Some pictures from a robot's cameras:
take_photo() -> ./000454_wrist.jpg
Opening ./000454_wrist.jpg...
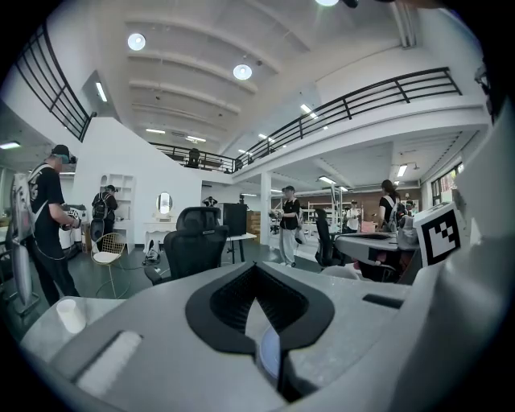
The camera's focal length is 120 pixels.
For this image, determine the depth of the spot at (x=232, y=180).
18.0 ft
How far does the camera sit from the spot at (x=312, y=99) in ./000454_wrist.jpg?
11.8 ft
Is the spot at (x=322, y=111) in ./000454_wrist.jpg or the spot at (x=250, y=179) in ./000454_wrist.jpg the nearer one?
The spot at (x=322, y=111) in ./000454_wrist.jpg
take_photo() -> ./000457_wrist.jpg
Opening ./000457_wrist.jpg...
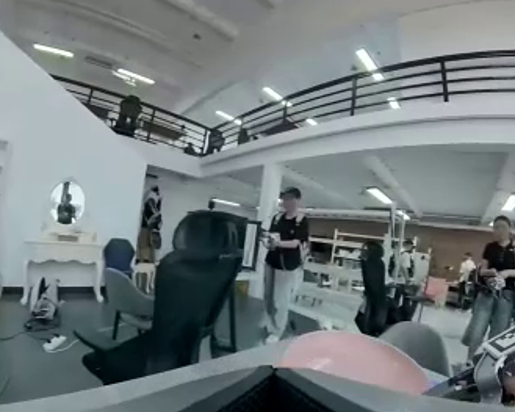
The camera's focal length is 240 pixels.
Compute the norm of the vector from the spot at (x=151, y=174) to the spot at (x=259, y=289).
10.8 ft
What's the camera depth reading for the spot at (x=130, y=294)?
4.1 ft
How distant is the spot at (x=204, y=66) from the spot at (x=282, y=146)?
13.1 ft
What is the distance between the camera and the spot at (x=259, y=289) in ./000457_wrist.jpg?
12.6 ft
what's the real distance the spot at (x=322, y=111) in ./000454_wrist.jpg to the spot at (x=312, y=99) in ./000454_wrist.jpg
7.3 ft
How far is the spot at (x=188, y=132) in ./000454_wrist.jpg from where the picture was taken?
18.1 ft
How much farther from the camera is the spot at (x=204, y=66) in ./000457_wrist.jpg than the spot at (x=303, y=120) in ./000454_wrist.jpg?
10.7 ft
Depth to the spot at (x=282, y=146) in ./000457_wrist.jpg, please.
12.6 ft
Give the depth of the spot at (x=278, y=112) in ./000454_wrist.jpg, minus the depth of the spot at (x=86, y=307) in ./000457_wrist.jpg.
7.0 ft
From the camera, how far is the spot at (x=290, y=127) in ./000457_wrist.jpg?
14.0 ft
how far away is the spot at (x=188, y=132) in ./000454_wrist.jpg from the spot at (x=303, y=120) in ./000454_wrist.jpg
19.0 ft
